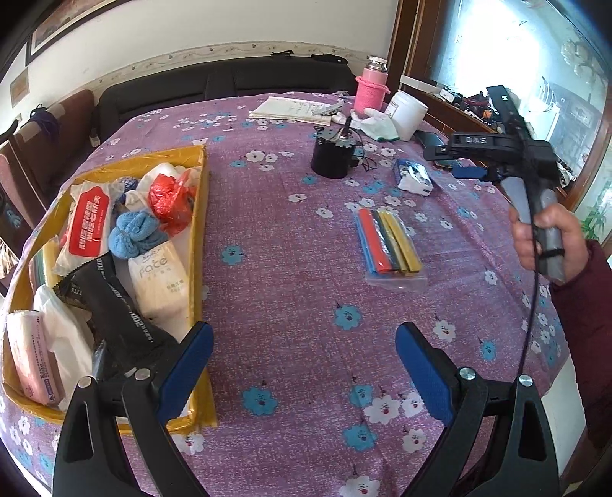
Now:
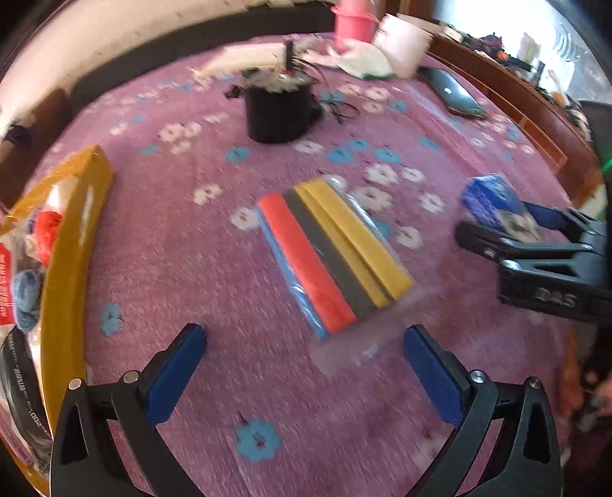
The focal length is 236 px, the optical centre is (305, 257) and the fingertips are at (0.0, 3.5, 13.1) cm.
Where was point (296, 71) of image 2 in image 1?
[348, 134]
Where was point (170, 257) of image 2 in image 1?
[281, 225]
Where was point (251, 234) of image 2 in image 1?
[329, 220]
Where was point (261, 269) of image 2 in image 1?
[338, 235]
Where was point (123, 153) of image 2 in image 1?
[212, 160]
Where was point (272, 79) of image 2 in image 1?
[336, 138]
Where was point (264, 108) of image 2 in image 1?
[330, 155]
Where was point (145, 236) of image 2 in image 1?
[256, 213]
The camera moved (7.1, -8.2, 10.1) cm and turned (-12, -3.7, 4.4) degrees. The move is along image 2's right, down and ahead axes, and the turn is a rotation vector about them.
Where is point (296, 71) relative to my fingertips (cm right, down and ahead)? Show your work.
Match in image 1: (348, 134)
Lens distortion: too large to triangulate
Estimated depth ≈ 15.1 cm
Right of the camera ≈ -0.7 cm
Down from the camera ≈ -15.5 cm
From the fingertips = (right, down, depth) − fingertips = (-0.7, -15.5, 15.1) − (0.0, 3.5, 13.1) = (-0.7, -19.0, 2.0) cm
Would closing now pinch that exact spot? no
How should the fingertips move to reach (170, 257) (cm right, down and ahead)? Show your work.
Match in image 1: (281, 225)
Lens distortion: too large to triangulate
Estimated depth ≈ 13.2 cm
Right of the camera ≈ -8.5 cm
Down from the camera ≈ 0.0 cm
From the fingertips = (right, down, depth) − fingertips = (-8.5, 0.0, 13.2) − (0.0, 3.5, 13.1) = (-8.5, -3.5, 0.1) cm
Would closing now pinch that exact spot? no
